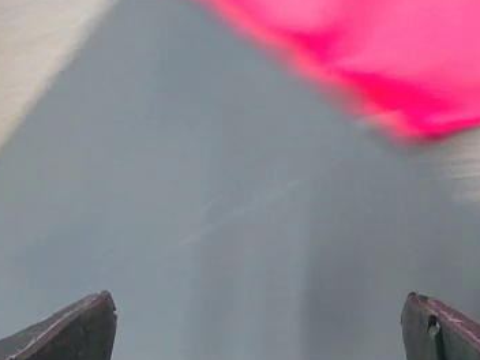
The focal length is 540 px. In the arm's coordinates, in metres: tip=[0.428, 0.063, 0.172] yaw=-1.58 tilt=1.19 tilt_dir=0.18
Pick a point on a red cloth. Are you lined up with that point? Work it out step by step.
Red cloth: at (416, 0)
Where the gripper would land if it went straight down: (358, 343)
Offset right in the picture ≈ 0.035 m
Offset up in the picture ≈ 0.190 m
Picture right, in the arm's axes = (cos(yaw), sin(yaw)) = (cos(-1.58), sin(-1.58)) = (-0.009, -1.000)
Picture up, in the arm's axes = (-sin(yaw), cos(yaw)) = (1.000, -0.009)
Move = offset right · picture right + offset up · picture up = 0.035 · (-0.009, -1.000) + 0.190 · (1.000, -0.009) = (0.190, -0.037) m
Target = tip + move = (0.428, 0.063) + (0.190, -0.037) = (0.618, 0.026) m
Distance to move = √(0.190² + (-0.037)²) = 0.194 m
Lined up (within 0.02 m)? 0.194 ≥ 0.02, so no
